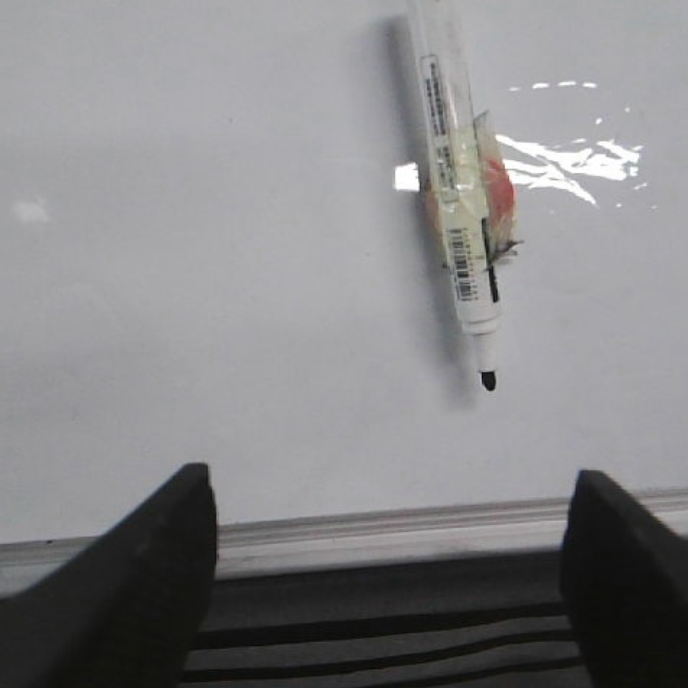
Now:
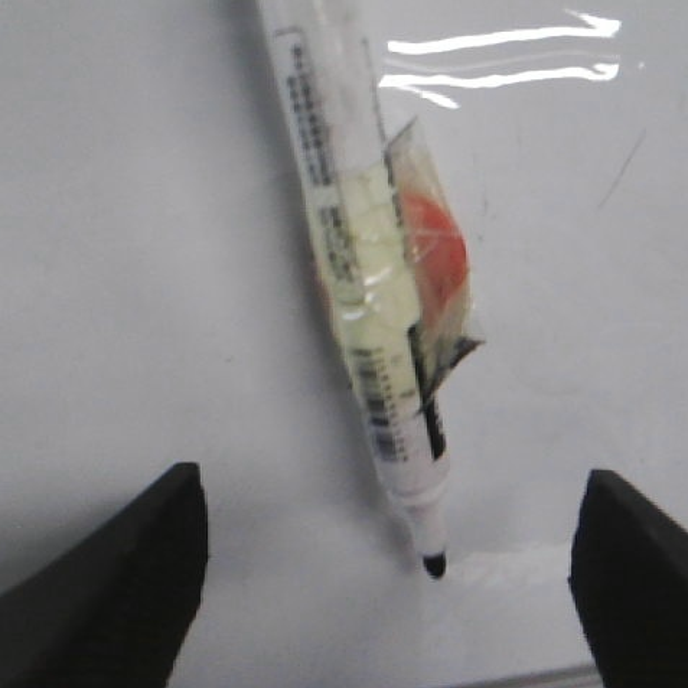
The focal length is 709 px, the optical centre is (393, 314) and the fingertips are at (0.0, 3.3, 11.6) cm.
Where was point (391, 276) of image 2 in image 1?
[474, 187]
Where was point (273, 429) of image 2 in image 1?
[391, 300]
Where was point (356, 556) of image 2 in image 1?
[438, 389]
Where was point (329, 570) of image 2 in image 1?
[421, 395]
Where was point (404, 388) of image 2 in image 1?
[478, 253]
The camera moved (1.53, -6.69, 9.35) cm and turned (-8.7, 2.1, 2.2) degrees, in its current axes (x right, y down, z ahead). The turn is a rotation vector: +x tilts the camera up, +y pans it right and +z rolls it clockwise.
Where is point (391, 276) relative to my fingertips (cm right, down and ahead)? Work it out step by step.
Same point in image 1: (474, 187)
Lens distortion: small
Without the rotation = (474, 187) rotated by (8.7, -2.1, -2.2) degrees = (443, 70)
Shift in y = 70 - 276 = -206 px
Pixels from centre = 70 - 314 = -244 px
Depth = (focal length * move down - pixels from centre * move ahead) / shift = (709 * (-6.69) - (-244) * 9.35) / (-206) = (-4743.21 - (-2281.4)) / (-206) = -2461.81 / (-206) = 12.0 cm
Right of the camera = (x - centre x) * depth / focal length = (391 - 393) * 12.0 / 709 = 0.0 cm
Down from the camera = (y - centre y) * depth / focal length = (276 - 314) * 12.0 / 709 = -0.6 cm
Offset = (right, down, depth) - fingertips = (0.0, -0.6, 12.0) - (0.0, 3.3, 11.6) = (0.0, -3.9, 0.4) cm
Between the fingers? no
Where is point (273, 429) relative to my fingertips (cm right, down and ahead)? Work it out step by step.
Same point in image 1: (391, 300)
Lens distortion: small
Without the rotation = (391, 300) rotated by (8.7, -2.1, -2.2) degrees = (362, 192)
Shift in y = 192 - 429 = -237 px
Pixels from centre = 192 - 314 = -122 px
Depth = (focal length * move down - pixels from centre * move ahead) / shift = (709 * (-6.69) - (-122) * 9.35) / (-237) = (-4743.21 - (-1140.7)) / (-237) = -3602.51 / (-237) = 15.2 cm
Right of the camera = (x - centre x) * depth / focal length = (273 - 393) * 15.2 / 709 = -2.6 cm
Down from the camera = (y - centre y) * depth / focal length = (429 - 314) * 15.2 / 709 = 2.5 cm
Offset = (right, down, depth) - fingertips = (-2.6, 2.5, 15.2) - (0.0, 3.3, 11.6) = (-2.6, -0.8, 3.6) cm
Between the fingers? no
